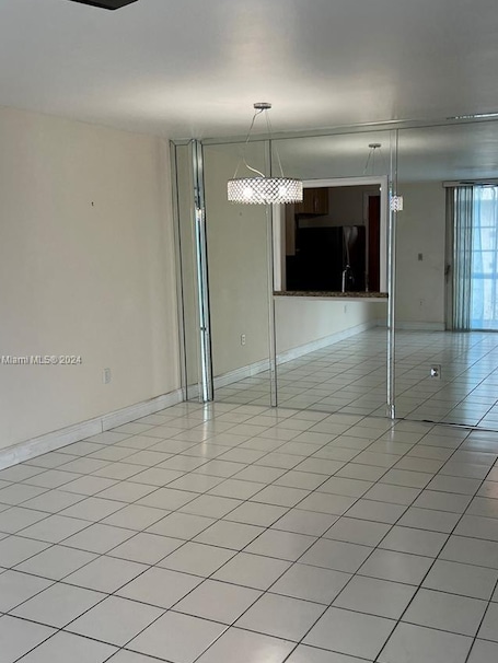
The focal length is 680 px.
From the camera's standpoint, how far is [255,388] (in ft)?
20.0

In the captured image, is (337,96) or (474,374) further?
(474,374)

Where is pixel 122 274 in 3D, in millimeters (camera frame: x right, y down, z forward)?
(-965, -435, 5281)

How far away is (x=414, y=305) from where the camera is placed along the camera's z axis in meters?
5.42

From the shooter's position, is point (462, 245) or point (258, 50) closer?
point (258, 50)

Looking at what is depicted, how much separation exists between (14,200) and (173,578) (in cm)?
264

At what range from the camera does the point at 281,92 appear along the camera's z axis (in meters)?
3.86

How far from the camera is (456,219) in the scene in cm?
571

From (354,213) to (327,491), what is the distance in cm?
242

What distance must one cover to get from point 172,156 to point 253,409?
223 centimetres

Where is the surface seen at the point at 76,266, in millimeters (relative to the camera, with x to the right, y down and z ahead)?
(-1196, -448, 4826)

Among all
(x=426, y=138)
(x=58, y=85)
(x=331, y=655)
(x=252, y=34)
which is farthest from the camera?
(x=426, y=138)

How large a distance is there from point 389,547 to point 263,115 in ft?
9.69

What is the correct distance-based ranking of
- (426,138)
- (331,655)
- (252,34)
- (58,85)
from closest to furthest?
(331,655) < (252,34) < (58,85) < (426,138)

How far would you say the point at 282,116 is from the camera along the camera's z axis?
4675 mm

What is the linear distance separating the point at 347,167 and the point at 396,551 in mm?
3181

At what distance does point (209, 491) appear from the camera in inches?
149

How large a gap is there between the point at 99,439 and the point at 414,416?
7.82 feet

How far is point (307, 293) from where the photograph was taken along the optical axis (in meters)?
5.65

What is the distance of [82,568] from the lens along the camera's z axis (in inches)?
115

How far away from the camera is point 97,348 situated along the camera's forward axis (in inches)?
198

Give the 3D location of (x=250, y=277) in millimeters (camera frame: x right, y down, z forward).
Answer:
(14, -472, 6004)

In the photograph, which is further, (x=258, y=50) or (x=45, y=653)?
(x=258, y=50)
